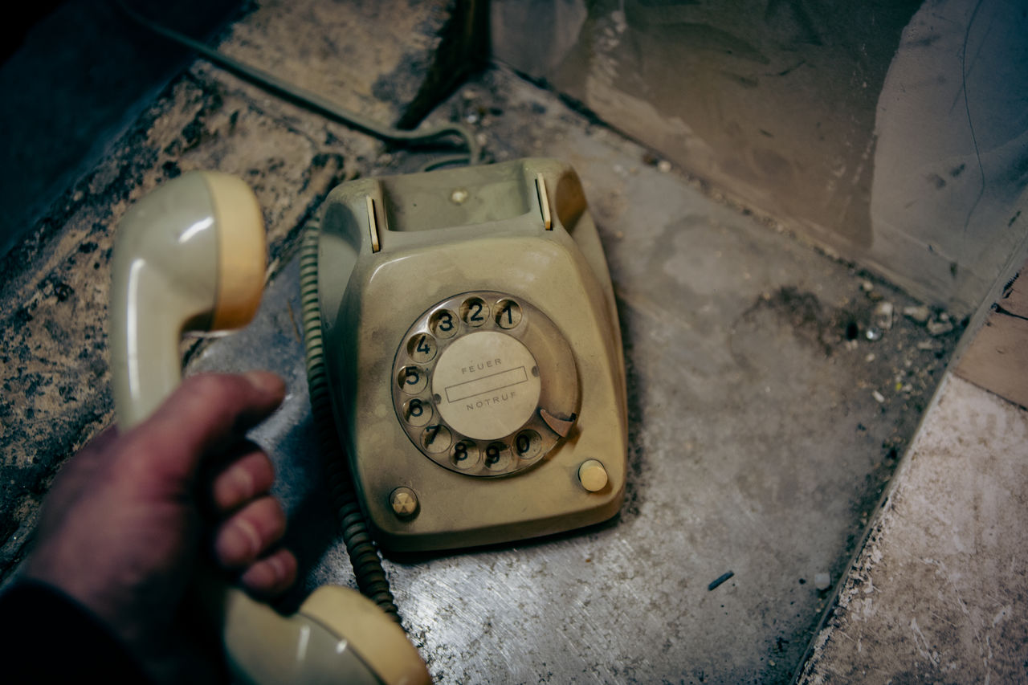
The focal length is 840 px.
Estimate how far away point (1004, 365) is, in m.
0.413
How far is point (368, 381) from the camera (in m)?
0.382
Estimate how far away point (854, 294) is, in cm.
49.7
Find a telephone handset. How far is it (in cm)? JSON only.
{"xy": [221, 291], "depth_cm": 30.5}
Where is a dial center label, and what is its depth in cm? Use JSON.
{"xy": [487, 385], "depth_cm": 37.9}
